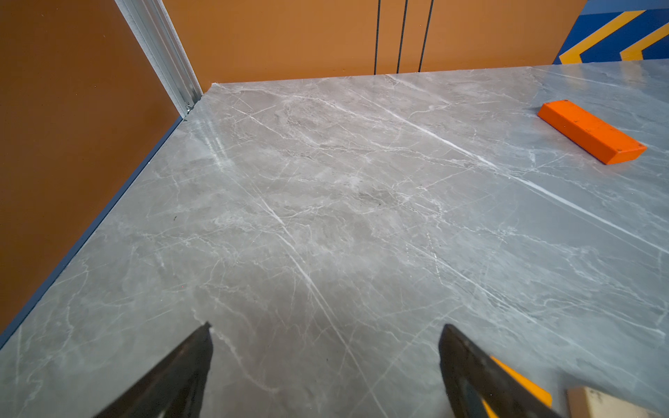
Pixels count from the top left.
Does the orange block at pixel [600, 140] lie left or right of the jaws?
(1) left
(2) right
2
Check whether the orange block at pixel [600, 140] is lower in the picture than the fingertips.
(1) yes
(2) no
2
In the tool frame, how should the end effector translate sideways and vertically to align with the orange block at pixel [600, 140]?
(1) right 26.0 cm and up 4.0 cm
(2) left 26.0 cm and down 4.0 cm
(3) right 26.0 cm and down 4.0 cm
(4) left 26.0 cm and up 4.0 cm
1
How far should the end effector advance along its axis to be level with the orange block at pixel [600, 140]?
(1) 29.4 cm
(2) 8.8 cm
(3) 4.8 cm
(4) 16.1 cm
4
